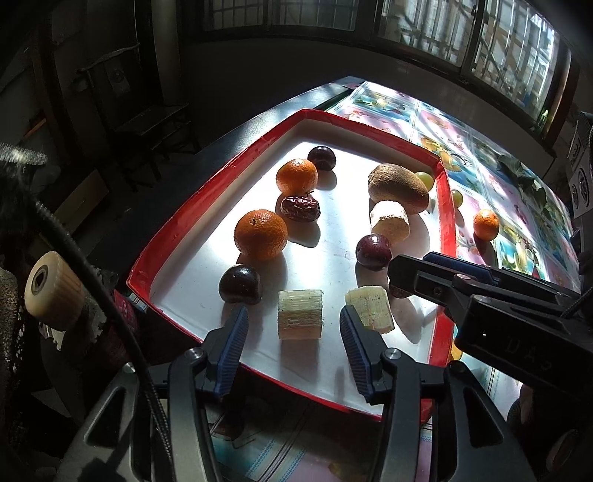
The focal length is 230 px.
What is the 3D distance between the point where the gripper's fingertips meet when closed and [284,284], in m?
0.03

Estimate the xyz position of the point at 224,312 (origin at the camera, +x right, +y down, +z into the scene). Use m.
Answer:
(-0.046, 0.041, 0.143)

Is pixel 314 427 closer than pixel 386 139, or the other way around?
pixel 314 427

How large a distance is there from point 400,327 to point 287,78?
1529 millimetres

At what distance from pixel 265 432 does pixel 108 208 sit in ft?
5.17

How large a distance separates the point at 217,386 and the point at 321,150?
0.22 m

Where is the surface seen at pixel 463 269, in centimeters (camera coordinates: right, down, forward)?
(10.8, 1.2, 11.7)

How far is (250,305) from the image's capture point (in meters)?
0.15

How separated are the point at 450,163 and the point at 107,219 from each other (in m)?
1.59

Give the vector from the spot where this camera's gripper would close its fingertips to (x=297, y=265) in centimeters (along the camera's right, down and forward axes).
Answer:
(0.3, -2.4, 3.5)

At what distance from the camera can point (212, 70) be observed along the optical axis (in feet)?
3.97

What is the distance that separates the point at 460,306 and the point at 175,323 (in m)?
0.14

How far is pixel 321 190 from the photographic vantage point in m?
0.21

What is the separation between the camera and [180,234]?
16.0cm

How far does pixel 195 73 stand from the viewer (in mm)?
1247

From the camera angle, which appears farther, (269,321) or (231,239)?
(231,239)

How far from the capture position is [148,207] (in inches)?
7.48

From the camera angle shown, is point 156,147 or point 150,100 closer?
point 156,147

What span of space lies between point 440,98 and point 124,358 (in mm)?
1486

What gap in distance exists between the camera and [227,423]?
0.340 ft

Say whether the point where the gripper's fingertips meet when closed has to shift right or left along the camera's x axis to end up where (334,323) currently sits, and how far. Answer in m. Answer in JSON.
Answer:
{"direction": "right", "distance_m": 0.027}

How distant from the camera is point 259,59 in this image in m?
1.09

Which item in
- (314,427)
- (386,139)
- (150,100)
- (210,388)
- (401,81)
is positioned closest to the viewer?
(210,388)

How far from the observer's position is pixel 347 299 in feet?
0.42

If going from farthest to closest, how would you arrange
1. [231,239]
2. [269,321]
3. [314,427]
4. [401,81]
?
[401,81] → [231,239] → [269,321] → [314,427]

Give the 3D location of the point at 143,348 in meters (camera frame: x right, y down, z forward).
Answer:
(-0.104, 0.067, 0.123)

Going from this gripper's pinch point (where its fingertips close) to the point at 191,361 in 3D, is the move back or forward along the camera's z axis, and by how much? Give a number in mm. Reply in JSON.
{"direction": "back", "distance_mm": 61}
